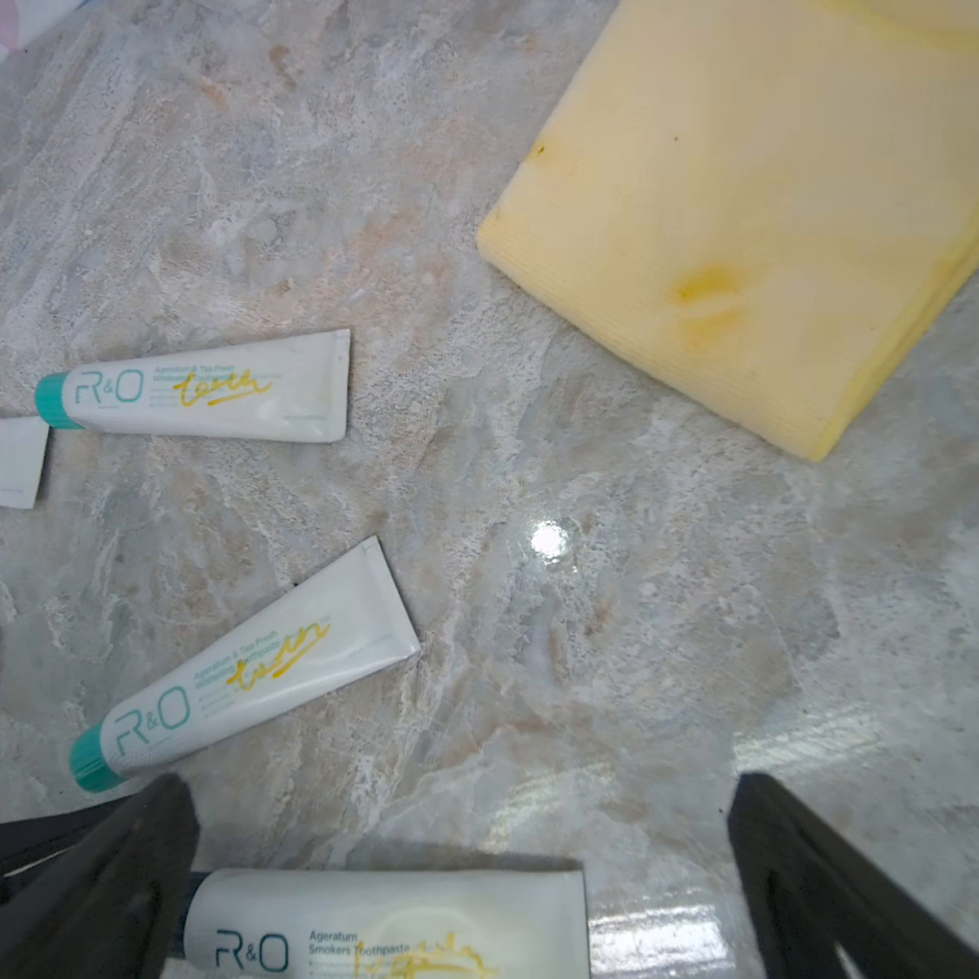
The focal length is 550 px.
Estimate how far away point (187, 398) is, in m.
0.26
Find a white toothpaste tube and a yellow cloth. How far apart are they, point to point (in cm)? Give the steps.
White toothpaste tube: pixel (333, 630), depth ≈ 23.4 cm
Yellow cloth: pixel (784, 165), depth ≈ 19.6 cm
Gap across the image ≈ 23.7 cm
Depth gap = 23.4 - 19.6 = 3.8 cm
Distance = √(gap across the image² + depth gap²) = √(23.7² + 3.8²) = 24.0 cm
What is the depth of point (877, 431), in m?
0.20
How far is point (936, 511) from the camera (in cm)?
18.9
